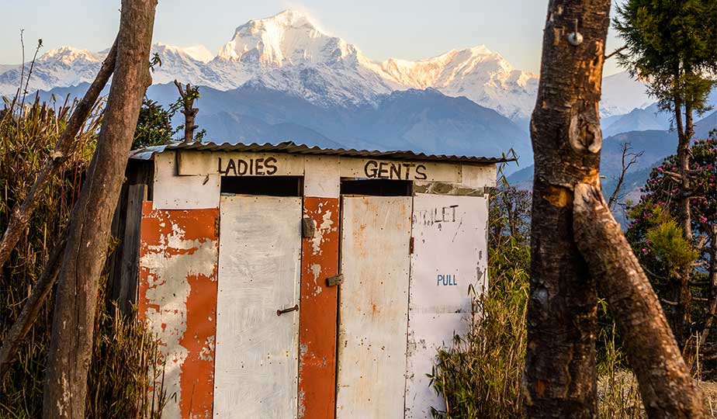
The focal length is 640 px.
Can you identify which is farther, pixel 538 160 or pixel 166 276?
pixel 166 276

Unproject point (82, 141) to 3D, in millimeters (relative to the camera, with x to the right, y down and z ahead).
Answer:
(-2511, -618, 5867)

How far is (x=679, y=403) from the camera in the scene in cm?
226

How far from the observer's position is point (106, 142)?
418cm

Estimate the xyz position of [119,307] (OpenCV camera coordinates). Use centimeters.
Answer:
(-198, 81, 534)

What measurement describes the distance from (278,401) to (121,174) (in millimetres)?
2542

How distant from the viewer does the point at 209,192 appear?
5.30 meters

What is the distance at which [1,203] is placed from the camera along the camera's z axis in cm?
546

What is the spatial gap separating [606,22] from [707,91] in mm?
9735

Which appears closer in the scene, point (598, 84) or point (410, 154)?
point (598, 84)

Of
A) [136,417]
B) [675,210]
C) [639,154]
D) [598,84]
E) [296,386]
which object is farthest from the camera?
[675,210]

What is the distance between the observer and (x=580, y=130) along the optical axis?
2.72 meters

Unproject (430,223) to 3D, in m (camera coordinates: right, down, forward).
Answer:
(0.71, 0.14, 6.39)

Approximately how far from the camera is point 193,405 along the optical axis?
529 centimetres

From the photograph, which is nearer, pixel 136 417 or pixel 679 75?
pixel 136 417

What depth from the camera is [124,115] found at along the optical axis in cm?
423

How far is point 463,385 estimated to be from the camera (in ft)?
20.1

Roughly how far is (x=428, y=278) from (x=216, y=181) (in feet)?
7.58

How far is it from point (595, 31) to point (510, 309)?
387cm

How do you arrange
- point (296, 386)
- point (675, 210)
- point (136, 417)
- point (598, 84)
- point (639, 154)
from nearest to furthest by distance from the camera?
point (598, 84) < point (136, 417) < point (296, 386) < point (639, 154) < point (675, 210)

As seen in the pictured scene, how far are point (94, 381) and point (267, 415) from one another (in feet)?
5.03

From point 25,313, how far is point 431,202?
3.67m

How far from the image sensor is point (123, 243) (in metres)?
5.50
